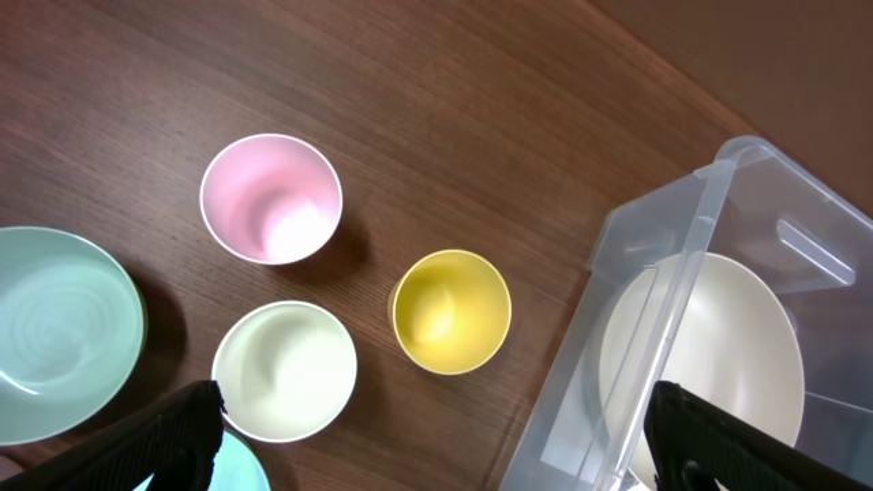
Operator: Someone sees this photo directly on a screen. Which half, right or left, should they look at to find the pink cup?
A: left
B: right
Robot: A
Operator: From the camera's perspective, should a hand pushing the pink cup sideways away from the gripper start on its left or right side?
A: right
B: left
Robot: A
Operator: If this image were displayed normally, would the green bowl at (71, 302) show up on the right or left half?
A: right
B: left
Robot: B
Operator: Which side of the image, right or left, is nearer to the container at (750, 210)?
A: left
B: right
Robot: B
